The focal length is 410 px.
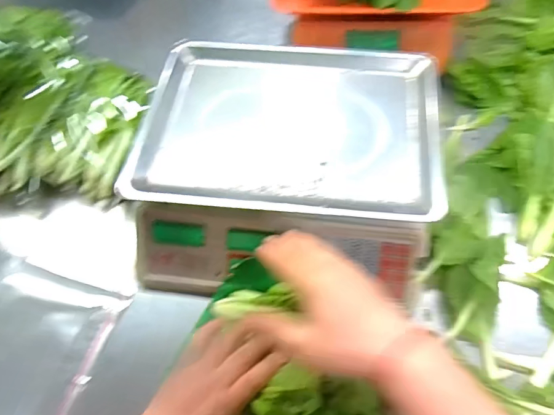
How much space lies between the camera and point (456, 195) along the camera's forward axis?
1.804 ft

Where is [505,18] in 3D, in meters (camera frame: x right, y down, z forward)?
(0.397, -0.329, 0.684)

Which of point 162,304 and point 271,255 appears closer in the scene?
point 271,255

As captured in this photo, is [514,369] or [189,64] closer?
[514,369]

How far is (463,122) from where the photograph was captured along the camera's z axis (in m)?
0.585

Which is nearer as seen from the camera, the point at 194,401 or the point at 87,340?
the point at 194,401

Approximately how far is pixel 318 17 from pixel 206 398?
509mm

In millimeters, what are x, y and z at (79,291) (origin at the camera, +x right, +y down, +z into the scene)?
(-243, 105, 537)

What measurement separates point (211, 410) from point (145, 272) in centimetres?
19.7

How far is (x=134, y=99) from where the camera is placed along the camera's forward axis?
0.565 meters

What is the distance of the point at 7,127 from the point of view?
20.95 inches

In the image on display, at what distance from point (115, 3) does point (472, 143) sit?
1.015 meters

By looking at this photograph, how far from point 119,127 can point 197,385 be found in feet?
1.123

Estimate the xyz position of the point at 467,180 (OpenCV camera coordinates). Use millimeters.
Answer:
(264, -38, 551)

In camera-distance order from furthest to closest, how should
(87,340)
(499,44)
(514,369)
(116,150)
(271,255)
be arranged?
(499,44) > (116,150) > (87,340) > (514,369) > (271,255)

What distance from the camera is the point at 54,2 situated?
3.320ft

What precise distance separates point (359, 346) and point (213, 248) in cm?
24.5

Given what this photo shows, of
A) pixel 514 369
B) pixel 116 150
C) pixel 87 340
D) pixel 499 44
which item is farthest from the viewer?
pixel 499 44

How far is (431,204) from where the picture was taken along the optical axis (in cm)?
41.3

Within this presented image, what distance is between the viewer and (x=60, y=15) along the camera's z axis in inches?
27.08

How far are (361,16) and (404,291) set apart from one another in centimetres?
39.2

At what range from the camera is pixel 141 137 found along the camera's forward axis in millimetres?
488

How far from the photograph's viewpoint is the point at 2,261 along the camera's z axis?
532 millimetres
